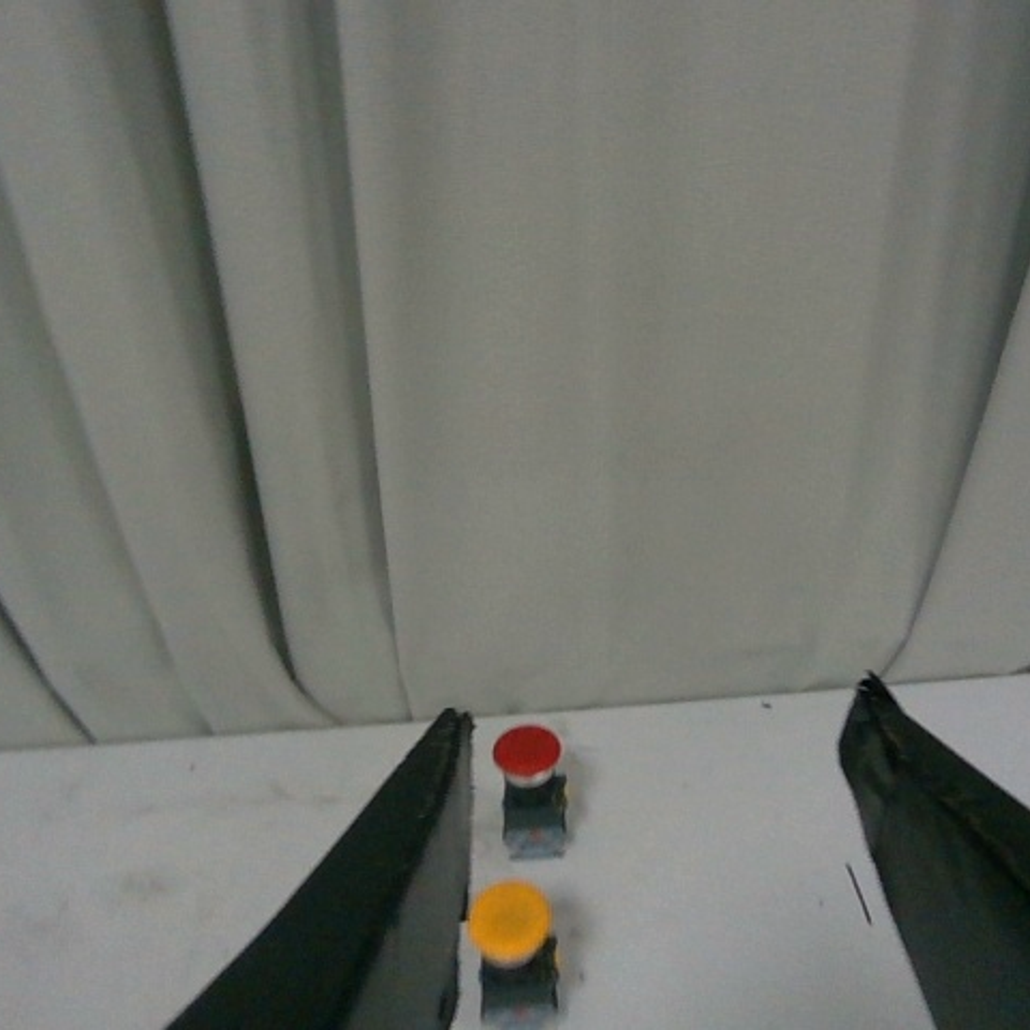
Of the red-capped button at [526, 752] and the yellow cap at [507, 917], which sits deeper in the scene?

the red-capped button

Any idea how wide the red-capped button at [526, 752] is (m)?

0.033 m

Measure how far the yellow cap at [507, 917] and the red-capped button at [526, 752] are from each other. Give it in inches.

4.3 in

